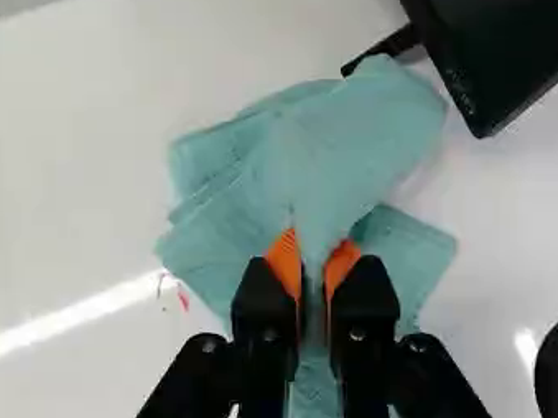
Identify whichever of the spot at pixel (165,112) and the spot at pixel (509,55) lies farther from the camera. The spot at pixel (165,112).
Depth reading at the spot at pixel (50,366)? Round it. 25 centimetres.
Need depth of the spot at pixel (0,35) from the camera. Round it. 30 centimetres.
